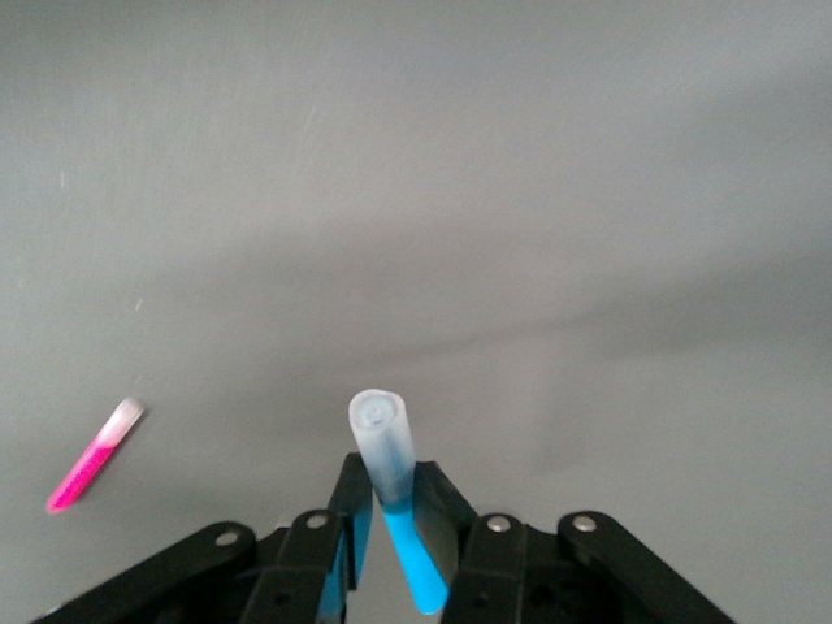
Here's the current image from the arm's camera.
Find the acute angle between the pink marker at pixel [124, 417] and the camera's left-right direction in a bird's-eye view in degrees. 48
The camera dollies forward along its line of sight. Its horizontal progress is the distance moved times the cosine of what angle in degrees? 66
